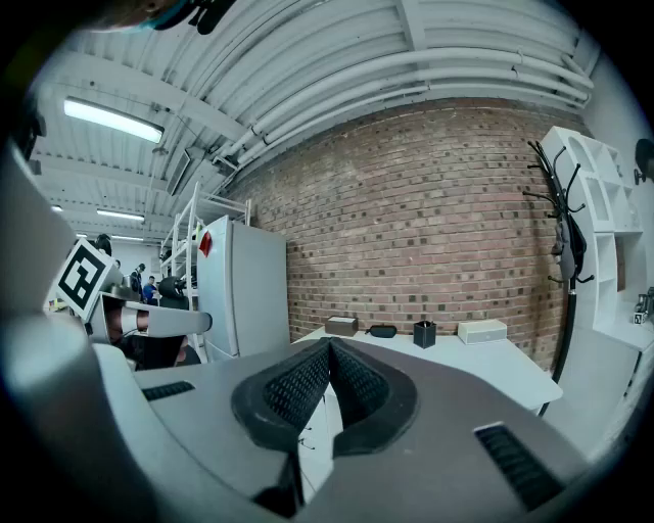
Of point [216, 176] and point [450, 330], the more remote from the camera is point [216, 176].
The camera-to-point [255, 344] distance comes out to 913 millimeters.
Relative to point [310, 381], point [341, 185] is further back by 1064 millimeters.
